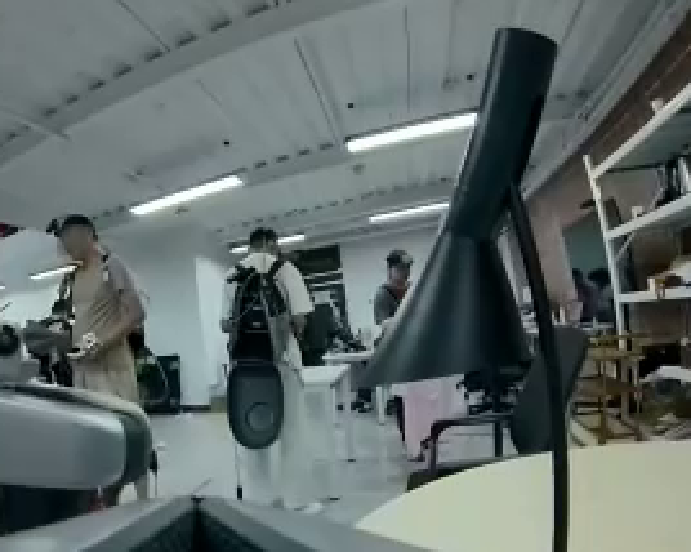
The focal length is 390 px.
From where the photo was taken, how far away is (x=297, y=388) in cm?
194.1

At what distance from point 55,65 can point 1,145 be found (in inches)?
43.27

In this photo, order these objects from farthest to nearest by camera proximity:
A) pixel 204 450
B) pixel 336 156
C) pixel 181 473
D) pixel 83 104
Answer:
pixel 336 156, pixel 204 450, pixel 181 473, pixel 83 104

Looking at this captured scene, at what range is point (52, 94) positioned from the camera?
205.6cm

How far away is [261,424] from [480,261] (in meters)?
1.779

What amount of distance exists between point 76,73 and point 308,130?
209.8 centimetres

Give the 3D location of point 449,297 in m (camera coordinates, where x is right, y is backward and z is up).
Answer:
(0.077, -0.302, -0.015)

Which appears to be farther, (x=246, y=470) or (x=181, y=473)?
(x=181, y=473)

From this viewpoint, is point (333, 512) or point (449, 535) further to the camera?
point (333, 512)

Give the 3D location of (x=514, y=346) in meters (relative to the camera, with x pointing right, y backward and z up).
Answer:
(0.128, -0.299, -0.050)

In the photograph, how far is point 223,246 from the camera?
5.116m

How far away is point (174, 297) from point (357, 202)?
265.3 cm

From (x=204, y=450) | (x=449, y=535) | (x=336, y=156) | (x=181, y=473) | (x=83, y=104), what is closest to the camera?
(x=449, y=535)

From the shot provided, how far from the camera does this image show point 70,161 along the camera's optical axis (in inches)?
113.34

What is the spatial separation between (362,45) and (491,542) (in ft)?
9.360

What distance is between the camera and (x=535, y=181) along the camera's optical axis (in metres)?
5.051

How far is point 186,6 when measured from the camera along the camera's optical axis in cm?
183.7

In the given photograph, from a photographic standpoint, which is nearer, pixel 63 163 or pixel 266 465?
pixel 266 465

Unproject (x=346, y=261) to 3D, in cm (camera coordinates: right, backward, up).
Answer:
(2.2, -497.0, 17.6)

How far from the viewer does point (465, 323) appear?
0.970 feet

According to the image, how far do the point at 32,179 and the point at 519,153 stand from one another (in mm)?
4157

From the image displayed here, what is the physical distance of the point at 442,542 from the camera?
0.530 meters

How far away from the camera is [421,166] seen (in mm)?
4724
